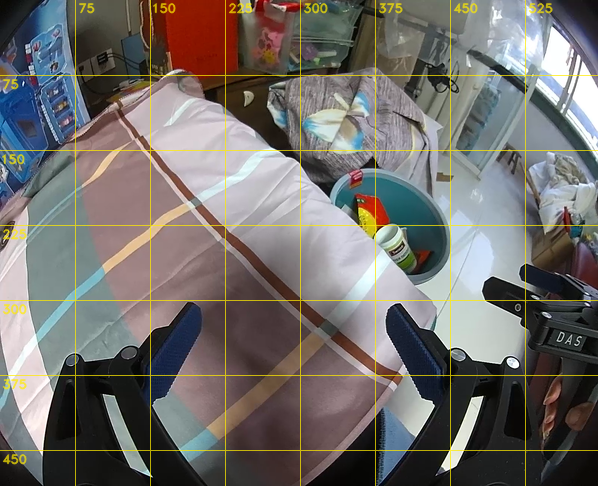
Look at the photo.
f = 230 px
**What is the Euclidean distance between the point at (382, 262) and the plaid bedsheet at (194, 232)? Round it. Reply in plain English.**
The distance is about 8 in.

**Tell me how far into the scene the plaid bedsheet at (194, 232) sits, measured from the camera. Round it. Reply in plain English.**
Its depth is about 9 in.

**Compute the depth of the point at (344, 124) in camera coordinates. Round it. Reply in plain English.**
I'd say 15 in.

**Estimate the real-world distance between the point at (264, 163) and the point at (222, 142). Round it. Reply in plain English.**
~3 in

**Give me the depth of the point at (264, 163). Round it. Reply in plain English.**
Its depth is about 11 in.

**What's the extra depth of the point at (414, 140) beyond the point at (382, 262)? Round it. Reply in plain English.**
Depth difference is 9 in.

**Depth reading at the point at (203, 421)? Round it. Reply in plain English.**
I'd say 5 in.

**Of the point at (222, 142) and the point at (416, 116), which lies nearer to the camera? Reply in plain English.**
The point at (222, 142), I think.

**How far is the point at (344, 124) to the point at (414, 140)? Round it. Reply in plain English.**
Around 8 in, point to point.

